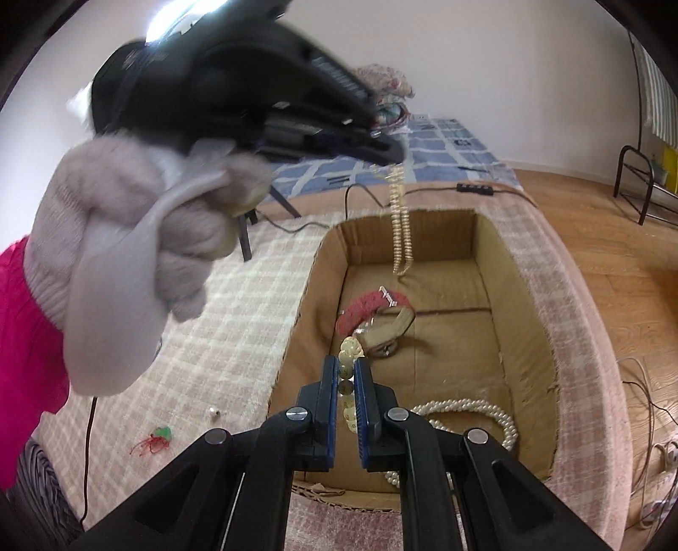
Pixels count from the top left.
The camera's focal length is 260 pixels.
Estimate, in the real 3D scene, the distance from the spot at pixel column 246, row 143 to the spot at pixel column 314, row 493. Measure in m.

about 0.172 m

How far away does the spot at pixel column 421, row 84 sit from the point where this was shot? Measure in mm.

about 1038 mm

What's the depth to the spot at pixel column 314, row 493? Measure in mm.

about 107 mm

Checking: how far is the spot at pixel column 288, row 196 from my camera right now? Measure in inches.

about 24.1 in

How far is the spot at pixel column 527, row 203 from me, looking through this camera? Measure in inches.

about 13.9 in

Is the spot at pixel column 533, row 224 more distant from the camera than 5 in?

yes

